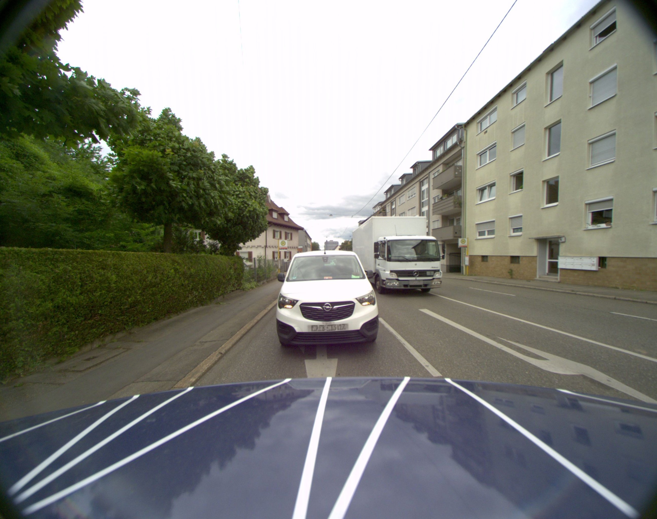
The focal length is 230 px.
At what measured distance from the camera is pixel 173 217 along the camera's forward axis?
5697 millimetres

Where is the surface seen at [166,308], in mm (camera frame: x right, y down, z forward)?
(-3841, 1084, 5420)

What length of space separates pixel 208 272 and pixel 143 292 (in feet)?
8.78

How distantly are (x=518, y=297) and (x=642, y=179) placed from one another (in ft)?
22.1

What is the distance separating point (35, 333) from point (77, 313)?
489mm

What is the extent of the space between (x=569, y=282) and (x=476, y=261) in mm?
7486

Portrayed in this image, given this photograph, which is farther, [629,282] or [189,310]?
[629,282]

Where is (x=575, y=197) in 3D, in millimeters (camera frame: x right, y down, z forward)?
(12545, -3291, 11799)

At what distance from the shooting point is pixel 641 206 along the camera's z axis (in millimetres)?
9336

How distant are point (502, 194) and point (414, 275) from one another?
40.7 feet

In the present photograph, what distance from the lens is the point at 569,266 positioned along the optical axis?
1206 cm

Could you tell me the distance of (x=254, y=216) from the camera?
31.8 ft

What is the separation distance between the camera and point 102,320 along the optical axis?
3862mm

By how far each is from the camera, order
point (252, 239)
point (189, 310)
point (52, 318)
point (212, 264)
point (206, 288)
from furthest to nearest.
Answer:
point (252, 239) > point (212, 264) > point (206, 288) > point (189, 310) > point (52, 318)

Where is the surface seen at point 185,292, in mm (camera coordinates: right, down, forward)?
(-3834, 806, 6139)

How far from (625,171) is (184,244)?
1981cm

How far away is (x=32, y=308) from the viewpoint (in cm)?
293

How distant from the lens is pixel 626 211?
9.82 meters

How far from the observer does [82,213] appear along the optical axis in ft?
26.1

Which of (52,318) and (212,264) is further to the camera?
(212,264)

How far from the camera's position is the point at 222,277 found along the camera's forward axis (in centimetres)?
849

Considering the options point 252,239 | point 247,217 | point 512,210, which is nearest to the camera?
point 247,217

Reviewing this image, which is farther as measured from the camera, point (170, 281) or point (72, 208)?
point (72, 208)
